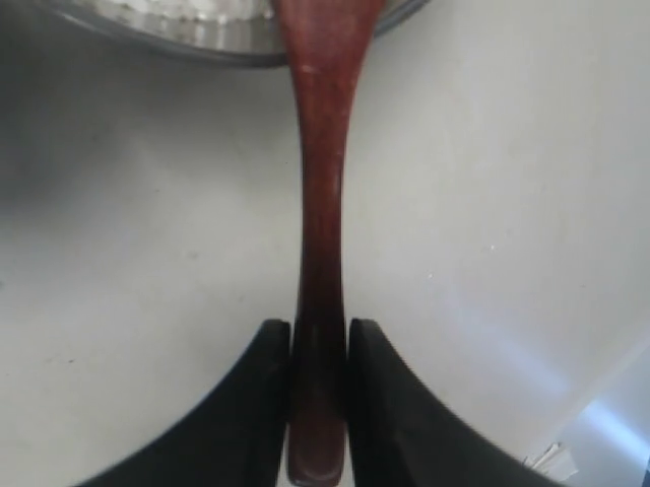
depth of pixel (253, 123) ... 7 in
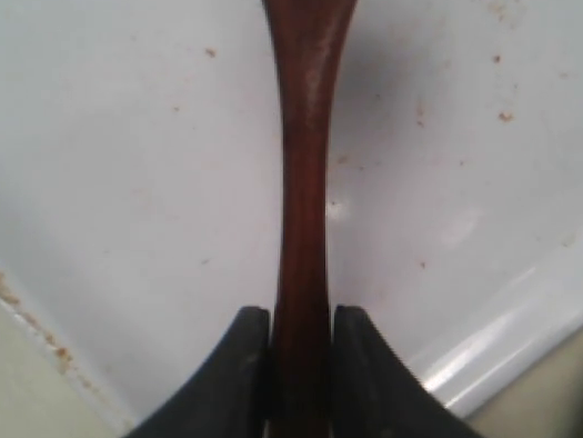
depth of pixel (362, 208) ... 6 in
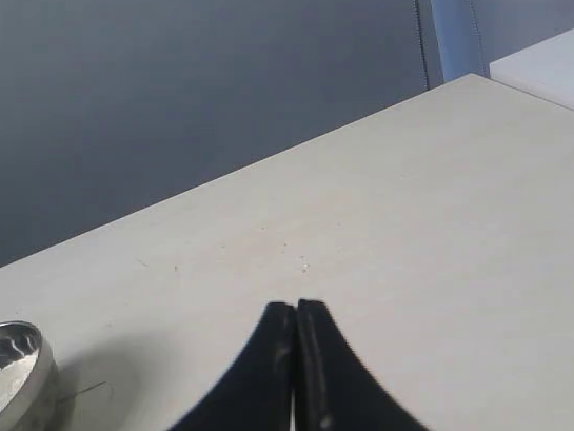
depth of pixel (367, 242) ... 18 in
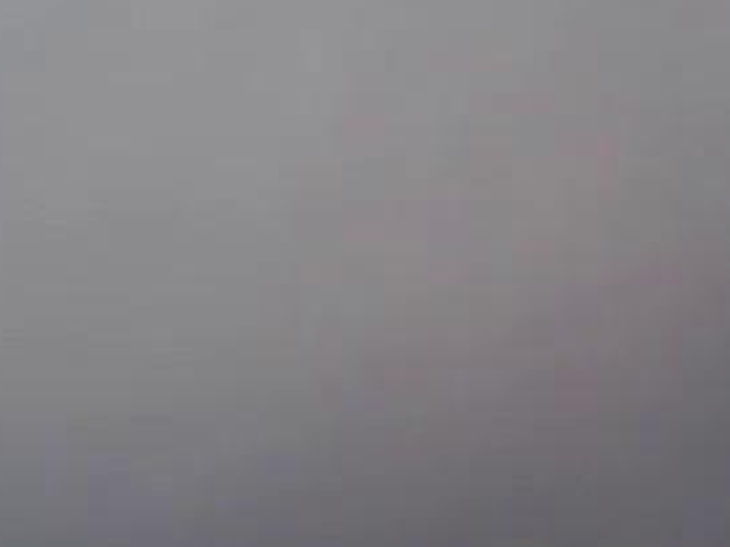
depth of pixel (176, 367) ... 36 in
